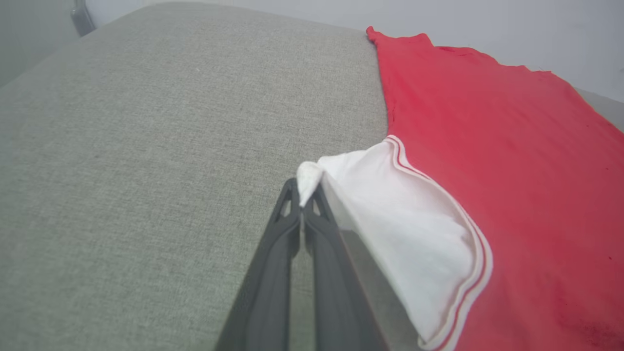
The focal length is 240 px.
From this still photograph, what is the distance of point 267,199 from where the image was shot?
16.7 cm

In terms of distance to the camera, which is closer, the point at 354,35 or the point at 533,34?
the point at 354,35

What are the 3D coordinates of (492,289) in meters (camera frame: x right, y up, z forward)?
(0.108, -0.073, 0.136)

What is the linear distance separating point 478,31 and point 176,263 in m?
0.747

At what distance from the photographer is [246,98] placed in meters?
0.227

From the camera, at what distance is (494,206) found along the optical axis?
178mm

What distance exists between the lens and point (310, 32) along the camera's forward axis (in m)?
0.364

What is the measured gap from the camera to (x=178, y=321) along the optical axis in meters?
0.124

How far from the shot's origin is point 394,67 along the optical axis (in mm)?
301

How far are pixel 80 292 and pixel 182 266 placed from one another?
5.4 centimetres

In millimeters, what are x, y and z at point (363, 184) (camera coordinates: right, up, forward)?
(39, -13, 174)

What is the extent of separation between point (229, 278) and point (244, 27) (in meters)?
0.338

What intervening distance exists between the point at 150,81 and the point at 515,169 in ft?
1.152

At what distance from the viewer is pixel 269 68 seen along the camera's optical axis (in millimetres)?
267

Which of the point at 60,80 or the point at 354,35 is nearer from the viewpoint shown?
the point at 60,80

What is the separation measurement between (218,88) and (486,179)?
255 millimetres

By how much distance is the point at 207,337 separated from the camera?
123mm

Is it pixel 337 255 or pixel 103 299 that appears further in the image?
pixel 103 299

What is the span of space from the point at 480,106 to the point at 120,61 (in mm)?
406

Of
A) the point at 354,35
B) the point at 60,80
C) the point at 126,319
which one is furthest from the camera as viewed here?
the point at 354,35

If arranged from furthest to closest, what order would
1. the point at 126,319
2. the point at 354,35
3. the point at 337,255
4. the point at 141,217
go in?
the point at 354,35
the point at 141,217
the point at 126,319
the point at 337,255

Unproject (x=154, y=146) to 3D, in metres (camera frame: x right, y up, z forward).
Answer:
(-0.120, 0.016, 0.180)

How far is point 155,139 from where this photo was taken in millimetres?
184
